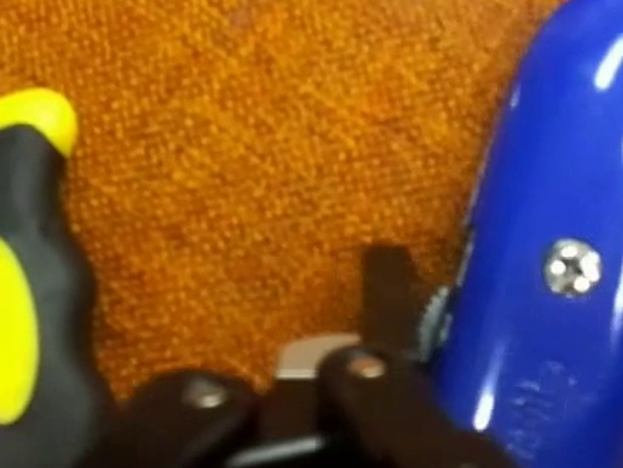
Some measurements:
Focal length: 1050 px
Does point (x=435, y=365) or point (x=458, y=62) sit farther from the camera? Point (x=458, y=62).
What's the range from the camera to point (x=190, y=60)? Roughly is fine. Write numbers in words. Seven inches.
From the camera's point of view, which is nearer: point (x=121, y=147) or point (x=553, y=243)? Point (x=553, y=243).
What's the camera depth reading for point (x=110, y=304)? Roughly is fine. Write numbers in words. Six inches.
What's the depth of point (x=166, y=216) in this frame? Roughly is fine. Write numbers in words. Seven inches.
